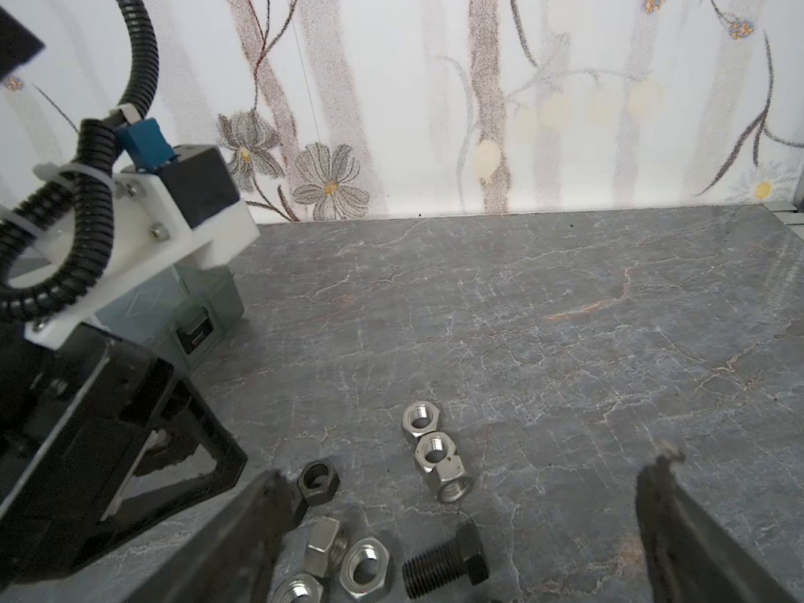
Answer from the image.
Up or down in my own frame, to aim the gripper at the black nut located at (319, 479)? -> down
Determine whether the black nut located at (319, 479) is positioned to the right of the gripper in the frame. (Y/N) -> N
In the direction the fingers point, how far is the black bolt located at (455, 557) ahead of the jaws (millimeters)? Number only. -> 57
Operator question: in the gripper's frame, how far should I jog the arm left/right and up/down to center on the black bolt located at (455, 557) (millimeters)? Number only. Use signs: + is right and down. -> (1, 123)
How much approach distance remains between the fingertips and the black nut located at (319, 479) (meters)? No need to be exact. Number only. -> 0.11
